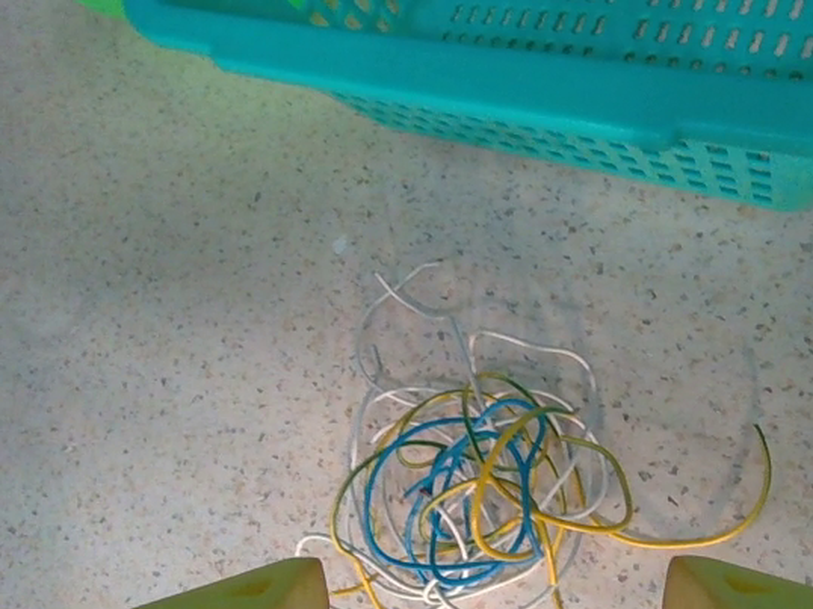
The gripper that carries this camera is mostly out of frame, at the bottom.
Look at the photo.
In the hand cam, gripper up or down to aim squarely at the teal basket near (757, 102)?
up

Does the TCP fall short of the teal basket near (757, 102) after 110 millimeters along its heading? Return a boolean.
false

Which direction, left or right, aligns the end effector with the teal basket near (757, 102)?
right

